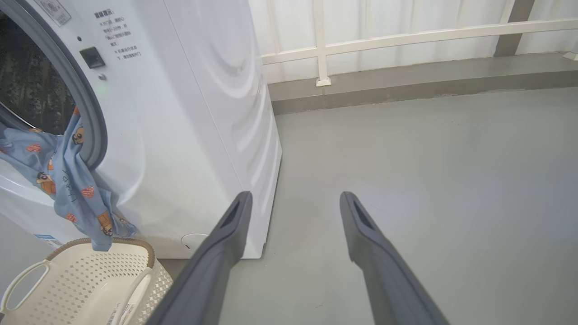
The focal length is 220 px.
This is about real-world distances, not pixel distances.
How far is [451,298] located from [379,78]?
0.850m

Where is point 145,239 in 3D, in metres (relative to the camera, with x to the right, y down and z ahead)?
(-0.307, 0.162, 0.453)

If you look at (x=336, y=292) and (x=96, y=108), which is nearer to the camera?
(x=96, y=108)

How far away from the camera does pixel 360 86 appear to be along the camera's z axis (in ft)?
3.019

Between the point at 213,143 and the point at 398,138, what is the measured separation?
63.4 cm

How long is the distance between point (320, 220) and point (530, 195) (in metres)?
0.481

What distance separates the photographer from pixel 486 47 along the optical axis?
0.943m

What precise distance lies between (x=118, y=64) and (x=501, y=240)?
0.680 meters

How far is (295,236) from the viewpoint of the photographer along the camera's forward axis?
1.694 feet

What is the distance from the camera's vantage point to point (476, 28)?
81.6 centimetres

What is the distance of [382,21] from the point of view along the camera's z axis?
2.819ft

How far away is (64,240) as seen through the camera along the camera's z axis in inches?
19.51

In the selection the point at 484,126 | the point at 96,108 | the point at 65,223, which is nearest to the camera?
the point at 96,108

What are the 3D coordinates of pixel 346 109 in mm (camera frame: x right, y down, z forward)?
(241, -225, 941)

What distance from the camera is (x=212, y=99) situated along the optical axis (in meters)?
0.314

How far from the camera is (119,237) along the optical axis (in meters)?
0.413

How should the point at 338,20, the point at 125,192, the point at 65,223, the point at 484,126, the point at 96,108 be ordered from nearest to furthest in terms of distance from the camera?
the point at 96,108
the point at 125,192
the point at 65,223
the point at 484,126
the point at 338,20

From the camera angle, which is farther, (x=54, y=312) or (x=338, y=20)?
(x=338, y=20)

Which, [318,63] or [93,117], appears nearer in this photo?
[93,117]

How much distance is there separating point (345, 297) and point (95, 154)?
48.5cm

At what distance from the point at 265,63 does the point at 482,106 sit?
0.846m

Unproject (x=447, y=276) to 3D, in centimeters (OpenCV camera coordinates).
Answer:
(28.4, 20.8, 38.9)

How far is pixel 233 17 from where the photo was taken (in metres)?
0.397
